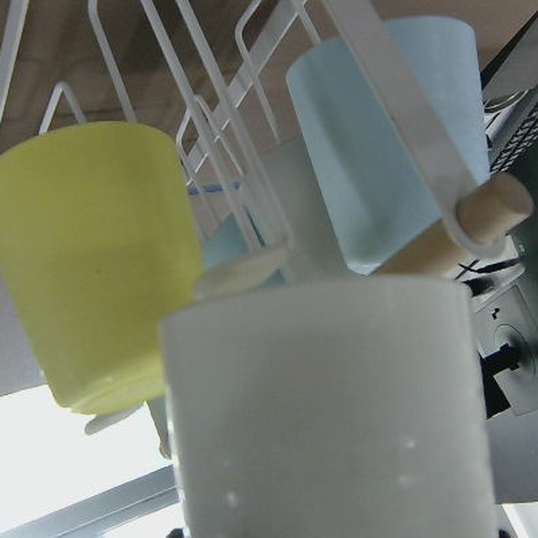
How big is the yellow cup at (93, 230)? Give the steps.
Actual size: about 9.5 cm
Endpoints: (61, 129), (146, 398)
Apparent size = sqrt((146 - 61)^2 + (398 - 129)^2) = 282 px
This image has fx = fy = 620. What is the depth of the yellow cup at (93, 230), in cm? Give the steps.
Depth = focal length * actual size / apparent size = 620 * 9.5 / 282 = 20.9 cm
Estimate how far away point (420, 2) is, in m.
0.367
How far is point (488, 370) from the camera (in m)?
0.650
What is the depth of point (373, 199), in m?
0.215
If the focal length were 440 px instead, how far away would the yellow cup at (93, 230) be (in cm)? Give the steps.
Depth = focal length * actual size / apparent size = 440 * 9.5 / 282 = 14.8 cm
